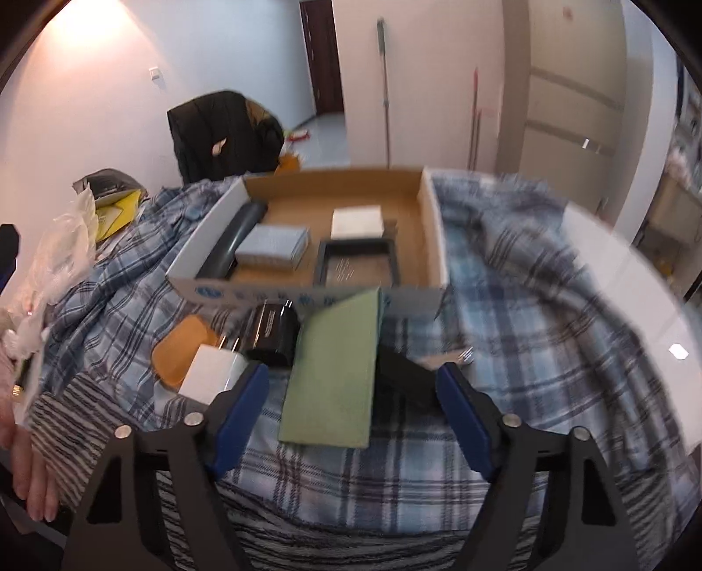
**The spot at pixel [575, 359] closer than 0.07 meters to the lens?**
No.

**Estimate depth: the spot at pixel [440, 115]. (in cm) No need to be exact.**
125

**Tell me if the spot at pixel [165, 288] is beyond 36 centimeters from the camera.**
No.

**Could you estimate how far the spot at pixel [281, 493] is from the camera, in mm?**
129

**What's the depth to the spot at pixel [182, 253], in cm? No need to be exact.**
23

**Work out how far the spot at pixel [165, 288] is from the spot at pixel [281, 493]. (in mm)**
244

